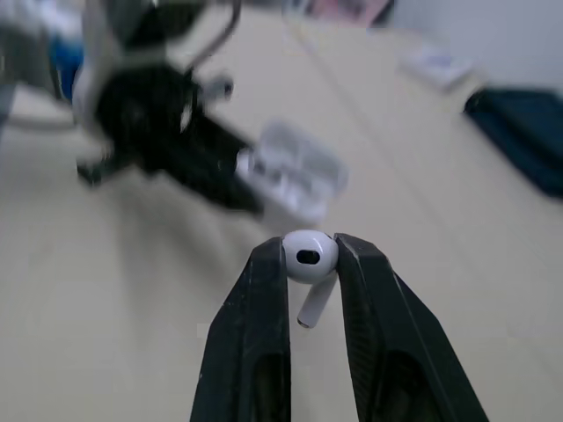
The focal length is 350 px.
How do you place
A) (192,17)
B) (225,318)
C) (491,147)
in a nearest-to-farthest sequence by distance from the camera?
(225,318)
(192,17)
(491,147)

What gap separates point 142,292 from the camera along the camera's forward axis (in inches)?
9.54

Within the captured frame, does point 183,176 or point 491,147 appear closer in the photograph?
point 183,176

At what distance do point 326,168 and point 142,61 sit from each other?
0.111 m

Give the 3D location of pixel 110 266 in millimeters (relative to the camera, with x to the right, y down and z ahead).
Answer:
(-125, 39, 249)

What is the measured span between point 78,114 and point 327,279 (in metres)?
0.176

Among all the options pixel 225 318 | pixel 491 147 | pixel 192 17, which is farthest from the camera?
pixel 491 147

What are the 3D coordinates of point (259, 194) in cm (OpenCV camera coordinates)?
(-1.1, -0.9, 17.4)

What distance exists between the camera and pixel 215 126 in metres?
0.208

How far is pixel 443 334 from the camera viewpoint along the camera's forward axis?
0.064 metres

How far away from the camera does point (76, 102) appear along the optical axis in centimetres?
18.8

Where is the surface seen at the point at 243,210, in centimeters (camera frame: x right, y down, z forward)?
(-2.0, -0.1, 18.1)

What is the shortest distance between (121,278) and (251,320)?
21.4 centimetres

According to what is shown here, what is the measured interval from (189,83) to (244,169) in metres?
0.065

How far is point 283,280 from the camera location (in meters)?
0.074

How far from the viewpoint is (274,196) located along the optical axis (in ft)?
0.562

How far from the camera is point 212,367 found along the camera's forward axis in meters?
0.059

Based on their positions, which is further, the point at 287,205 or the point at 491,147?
the point at 491,147

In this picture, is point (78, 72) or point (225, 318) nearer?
point (225, 318)

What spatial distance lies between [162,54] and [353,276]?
0.164m

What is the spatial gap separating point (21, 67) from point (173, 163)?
0.119m

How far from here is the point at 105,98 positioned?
0.183 m

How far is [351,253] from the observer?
0.081 m
